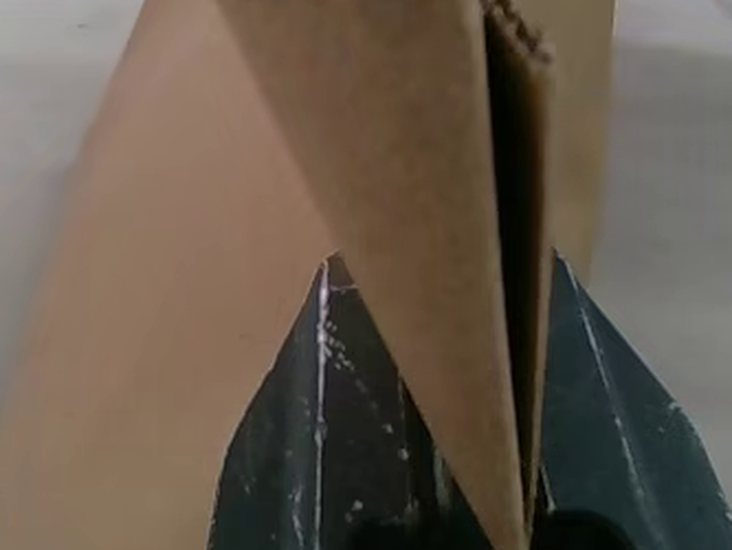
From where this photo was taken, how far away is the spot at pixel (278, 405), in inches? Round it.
3 in
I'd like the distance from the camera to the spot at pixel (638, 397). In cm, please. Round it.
7 cm
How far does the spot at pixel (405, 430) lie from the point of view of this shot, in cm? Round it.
6 cm
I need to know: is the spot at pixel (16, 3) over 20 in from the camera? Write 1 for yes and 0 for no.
0
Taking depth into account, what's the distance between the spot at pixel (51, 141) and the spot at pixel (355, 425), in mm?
198 mm
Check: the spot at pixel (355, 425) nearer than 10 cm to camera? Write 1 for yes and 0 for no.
1
